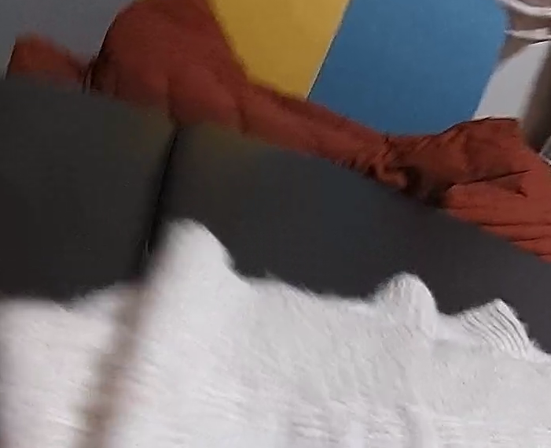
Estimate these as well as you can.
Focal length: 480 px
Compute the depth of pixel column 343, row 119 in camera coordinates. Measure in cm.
92.6cm
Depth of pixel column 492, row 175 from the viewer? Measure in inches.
21.2in
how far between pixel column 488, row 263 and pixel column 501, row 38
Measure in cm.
78.7cm
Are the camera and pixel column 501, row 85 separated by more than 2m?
no
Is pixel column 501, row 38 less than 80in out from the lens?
yes
